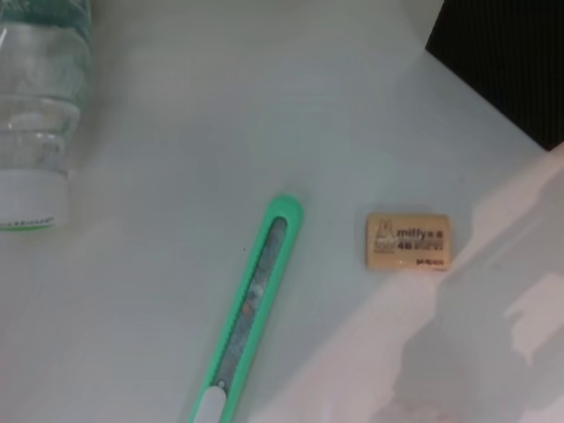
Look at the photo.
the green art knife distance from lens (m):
0.213
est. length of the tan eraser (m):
0.032
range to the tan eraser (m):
0.213
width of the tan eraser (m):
0.021
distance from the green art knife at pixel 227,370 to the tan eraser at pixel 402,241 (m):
0.086
